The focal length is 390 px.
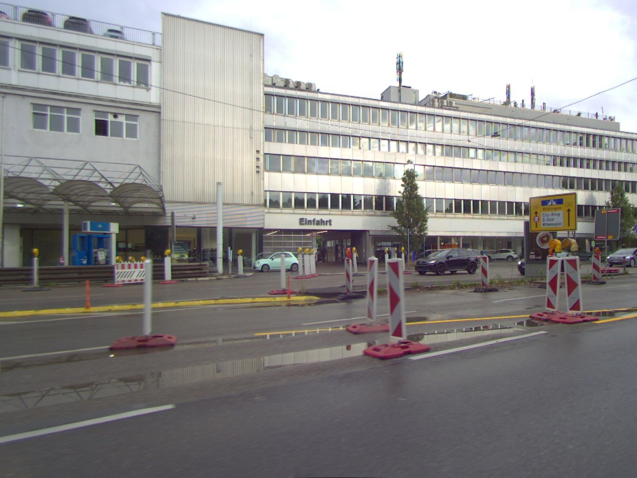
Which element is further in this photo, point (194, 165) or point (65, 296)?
point (194, 165)

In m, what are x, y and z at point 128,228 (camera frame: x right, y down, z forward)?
(-15.69, -0.84, 33.53)

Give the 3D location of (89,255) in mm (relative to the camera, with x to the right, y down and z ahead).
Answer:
(-13218, 918, 23491)

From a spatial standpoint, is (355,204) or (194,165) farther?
(355,204)

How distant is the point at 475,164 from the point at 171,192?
3348cm

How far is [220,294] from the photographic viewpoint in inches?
486

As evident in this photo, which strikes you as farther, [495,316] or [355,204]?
[355,204]

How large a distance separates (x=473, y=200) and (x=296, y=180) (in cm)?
2268

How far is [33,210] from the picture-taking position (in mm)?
27862

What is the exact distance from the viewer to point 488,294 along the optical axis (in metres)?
11.5

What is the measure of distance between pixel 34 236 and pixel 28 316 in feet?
93.7

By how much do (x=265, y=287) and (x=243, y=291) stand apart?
1.70m

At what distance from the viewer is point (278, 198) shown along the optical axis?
1541 inches

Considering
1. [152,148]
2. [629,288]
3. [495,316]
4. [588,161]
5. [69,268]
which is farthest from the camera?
[588,161]

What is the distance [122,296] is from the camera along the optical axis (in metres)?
12.4

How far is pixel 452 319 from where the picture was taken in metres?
7.56

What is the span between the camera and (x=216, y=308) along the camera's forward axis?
11009mm

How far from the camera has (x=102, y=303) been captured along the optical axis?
34.5 ft

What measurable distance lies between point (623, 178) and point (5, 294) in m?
67.4

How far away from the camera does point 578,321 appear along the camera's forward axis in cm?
723

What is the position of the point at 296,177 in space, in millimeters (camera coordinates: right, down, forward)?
(-2170, -5859, 39472)

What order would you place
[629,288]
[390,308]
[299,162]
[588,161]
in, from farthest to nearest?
1. [588,161]
2. [299,162]
3. [629,288]
4. [390,308]

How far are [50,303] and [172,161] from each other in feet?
71.5
